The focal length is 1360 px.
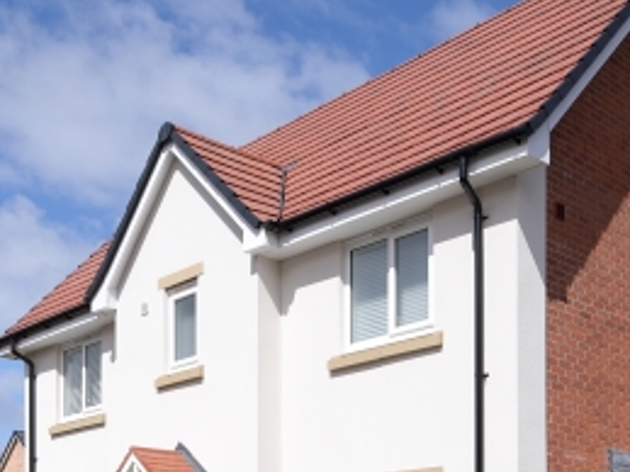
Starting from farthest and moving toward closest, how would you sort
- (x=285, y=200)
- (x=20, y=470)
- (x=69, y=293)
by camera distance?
(x=20, y=470) → (x=69, y=293) → (x=285, y=200)

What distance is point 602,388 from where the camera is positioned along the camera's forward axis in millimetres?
15378

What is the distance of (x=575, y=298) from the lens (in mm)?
15135

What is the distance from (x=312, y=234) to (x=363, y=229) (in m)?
0.65

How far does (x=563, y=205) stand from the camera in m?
15.1

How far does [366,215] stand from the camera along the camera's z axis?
613 inches

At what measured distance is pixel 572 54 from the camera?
1549 centimetres

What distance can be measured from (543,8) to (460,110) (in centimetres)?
281

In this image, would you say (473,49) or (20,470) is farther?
(20,470)

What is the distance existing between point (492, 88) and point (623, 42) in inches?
70.2

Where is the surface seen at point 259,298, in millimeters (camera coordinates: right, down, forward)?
(-700, 776, 16969)

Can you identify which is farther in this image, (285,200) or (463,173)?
(285,200)

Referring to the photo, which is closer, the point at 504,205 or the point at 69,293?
the point at 504,205

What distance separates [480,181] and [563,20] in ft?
10.9

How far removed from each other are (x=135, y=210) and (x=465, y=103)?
548 centimetres

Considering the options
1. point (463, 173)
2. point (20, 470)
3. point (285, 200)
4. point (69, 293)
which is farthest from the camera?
point (20, 470)

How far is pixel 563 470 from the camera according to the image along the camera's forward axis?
14466mm

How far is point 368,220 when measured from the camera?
15722 millimetres

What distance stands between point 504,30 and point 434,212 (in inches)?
158

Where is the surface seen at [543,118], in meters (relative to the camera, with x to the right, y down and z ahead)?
(2.36, -1.21, 14.20)

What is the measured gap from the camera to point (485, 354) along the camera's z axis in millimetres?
14403

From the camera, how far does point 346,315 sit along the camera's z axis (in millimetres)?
16309

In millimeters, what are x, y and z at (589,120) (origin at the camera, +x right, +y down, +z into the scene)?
(3155, -1323, 15814)
